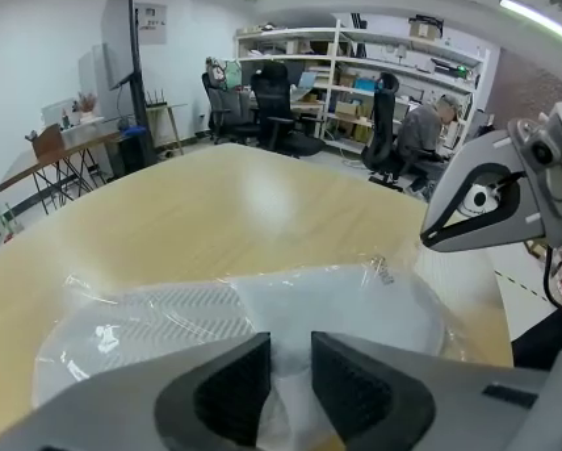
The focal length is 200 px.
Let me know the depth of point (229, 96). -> about 76.7 in
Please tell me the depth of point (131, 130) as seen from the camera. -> about 49.2 in
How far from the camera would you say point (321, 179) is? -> about 13.9 in
